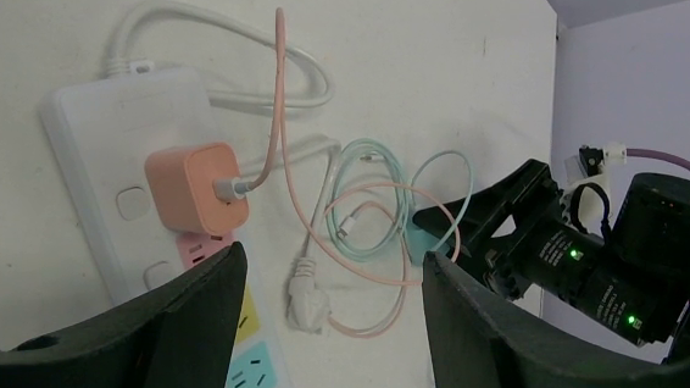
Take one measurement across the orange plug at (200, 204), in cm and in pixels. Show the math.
Physical size ≈ 4.2 cm
Edge pixels: (186, 148), (209, 236)
Size in the image = sqrt((209 - 186)^2 + (236 - 148)^2) = 91 px
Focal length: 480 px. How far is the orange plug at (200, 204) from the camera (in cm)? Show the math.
Distance = focal length * physical size / size in the image = 480 * 4.2 / 91 = 22.2 cm
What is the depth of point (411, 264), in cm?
47.6
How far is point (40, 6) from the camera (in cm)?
23.7
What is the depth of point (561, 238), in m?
0.38
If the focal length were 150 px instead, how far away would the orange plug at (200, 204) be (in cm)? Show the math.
Distance = focal length * physical size / size in the image = 150 * 4.2 / 91 = 6.9 cm
